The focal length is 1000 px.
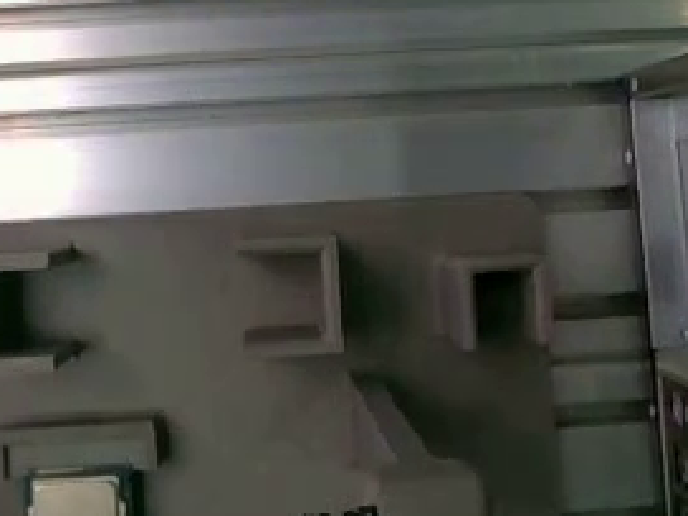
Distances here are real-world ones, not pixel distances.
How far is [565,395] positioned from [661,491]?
0.05m

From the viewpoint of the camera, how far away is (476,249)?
1.224ft

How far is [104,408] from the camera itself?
363mm

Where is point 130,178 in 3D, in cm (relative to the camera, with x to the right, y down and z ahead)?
(-7.9, -3.0, 36.5)

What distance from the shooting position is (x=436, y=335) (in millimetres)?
372

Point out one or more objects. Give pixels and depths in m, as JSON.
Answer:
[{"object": "tray", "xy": [233, 403], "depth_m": 0.366}]

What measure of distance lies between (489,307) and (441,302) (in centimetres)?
1.7

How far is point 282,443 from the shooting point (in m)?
0.37

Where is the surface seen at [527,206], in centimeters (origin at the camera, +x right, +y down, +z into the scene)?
(6.7, -2.0, 37.4)

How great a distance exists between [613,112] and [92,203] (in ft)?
0.65

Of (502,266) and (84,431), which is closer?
(502,266)

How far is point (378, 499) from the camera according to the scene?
0.23 meters

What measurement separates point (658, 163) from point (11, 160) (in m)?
0.24

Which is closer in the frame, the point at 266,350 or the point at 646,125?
the point at 266,350

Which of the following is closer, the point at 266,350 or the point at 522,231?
the point at 266,350

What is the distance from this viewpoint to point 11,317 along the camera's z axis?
354 millimetres

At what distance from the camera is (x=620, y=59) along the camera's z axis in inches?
14.84

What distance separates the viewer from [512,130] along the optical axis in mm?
375
